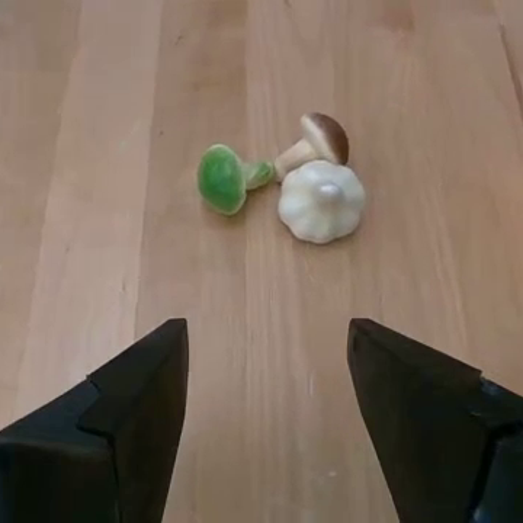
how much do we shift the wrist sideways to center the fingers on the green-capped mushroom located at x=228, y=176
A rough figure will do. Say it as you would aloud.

ten millimetres left

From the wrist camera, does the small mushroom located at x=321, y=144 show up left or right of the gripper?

right

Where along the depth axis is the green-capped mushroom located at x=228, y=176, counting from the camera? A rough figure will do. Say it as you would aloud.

two hundred one millimetres

